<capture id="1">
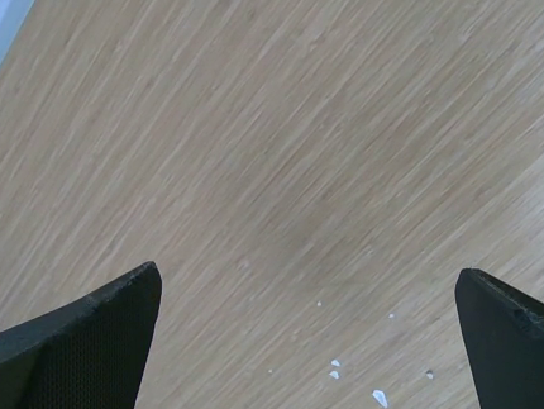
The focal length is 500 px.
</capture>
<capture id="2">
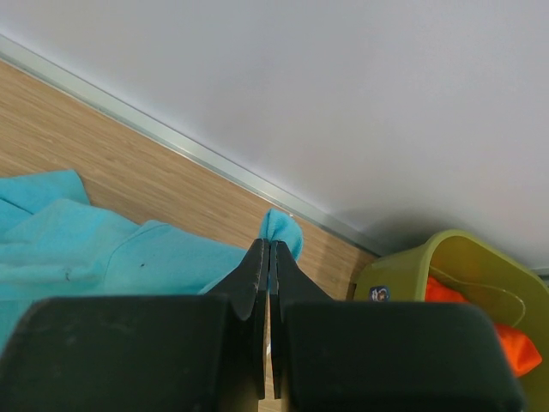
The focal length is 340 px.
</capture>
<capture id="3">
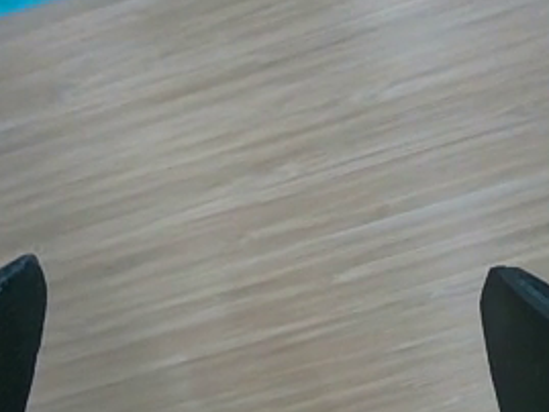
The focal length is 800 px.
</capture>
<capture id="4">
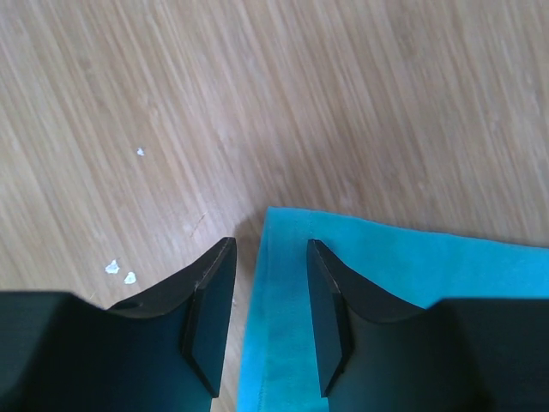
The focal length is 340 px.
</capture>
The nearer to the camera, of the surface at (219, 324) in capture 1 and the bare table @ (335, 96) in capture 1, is the bare table @ (335, 96) in capture 1.
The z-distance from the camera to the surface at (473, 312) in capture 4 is 1.3 inches.
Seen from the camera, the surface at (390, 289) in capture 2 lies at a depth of 16.9 inches.
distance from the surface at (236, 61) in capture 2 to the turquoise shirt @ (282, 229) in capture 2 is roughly 10.2 inches
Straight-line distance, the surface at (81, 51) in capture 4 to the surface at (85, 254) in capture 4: 3.8 inches.
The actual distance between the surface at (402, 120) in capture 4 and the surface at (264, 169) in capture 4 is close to 2.4 inches.
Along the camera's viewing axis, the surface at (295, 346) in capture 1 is 16.5 inches out.
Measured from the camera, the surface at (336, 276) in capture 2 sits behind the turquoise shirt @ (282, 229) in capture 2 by 15.1 inches.
